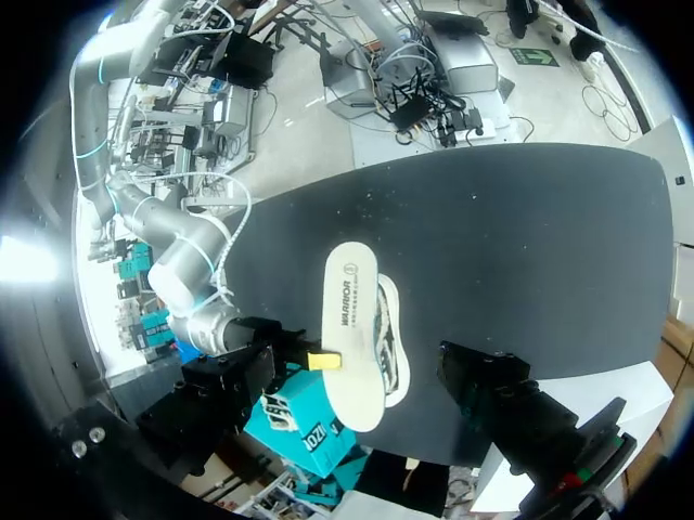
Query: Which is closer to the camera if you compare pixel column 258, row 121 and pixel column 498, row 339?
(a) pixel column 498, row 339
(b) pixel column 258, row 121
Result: (a) pixel column 498, row 339
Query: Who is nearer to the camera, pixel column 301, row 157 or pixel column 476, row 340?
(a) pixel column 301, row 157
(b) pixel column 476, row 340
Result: (b) pixel column 476, row 340
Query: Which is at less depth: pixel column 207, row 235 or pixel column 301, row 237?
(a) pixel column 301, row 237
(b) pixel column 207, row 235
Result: (b) pixel column 207, row 235
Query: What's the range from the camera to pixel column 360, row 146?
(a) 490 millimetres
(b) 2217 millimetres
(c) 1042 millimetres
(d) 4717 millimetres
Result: (c) 1042 millimetres
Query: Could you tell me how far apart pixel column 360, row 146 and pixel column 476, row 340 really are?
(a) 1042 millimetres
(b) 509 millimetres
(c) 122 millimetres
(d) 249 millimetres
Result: (a) 1042 millimetres
